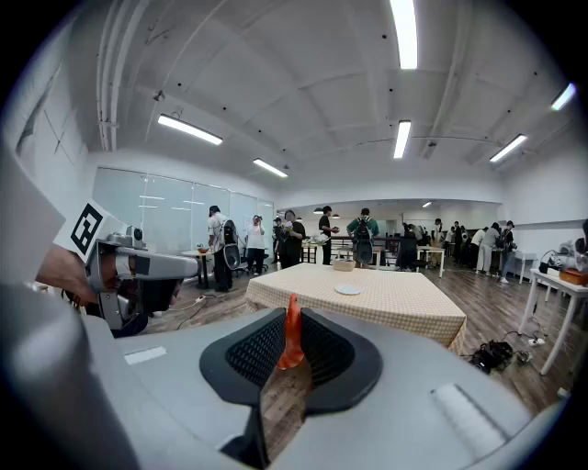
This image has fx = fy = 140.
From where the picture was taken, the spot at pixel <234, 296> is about 220.8 cm away.
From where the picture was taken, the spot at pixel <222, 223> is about 233.2 cm away.
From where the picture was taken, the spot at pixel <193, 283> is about 263.0 cm away.
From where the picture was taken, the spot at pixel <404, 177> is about 314.5 cm away.
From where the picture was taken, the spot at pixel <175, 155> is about 233.3 cm away.
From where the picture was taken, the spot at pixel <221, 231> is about 231.8 cm away.
